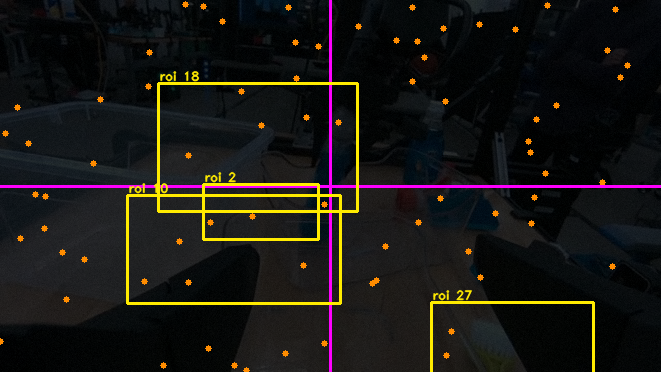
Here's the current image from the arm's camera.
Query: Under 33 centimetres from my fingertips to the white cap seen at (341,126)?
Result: Yes.
